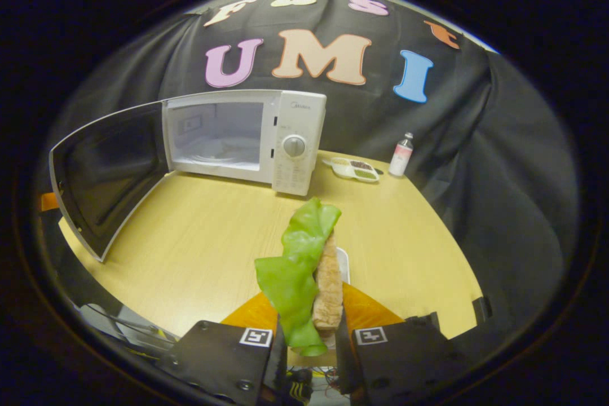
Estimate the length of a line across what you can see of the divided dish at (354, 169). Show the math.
Actual size ≈ 19.2 cm
Edge pixels: (324, 164), (379, 174)
Size in pixels = √((379 − 324)² + (174 − 164)²) = 56 px
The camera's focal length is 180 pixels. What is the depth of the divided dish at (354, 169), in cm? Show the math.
Distance from the camera = focal length × actual size ÷ size in pixels = 180 × 19.2 ÷ 56 = 61.7 cm
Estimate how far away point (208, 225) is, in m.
0.292
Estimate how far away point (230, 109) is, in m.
0.321
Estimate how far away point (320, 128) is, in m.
0.322
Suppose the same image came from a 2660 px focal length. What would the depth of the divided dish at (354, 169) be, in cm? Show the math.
Distance from the camera = focal length × actual size ÷ size in pixels = 2660 × 19.2 ÷ 56 = 912.0 cm
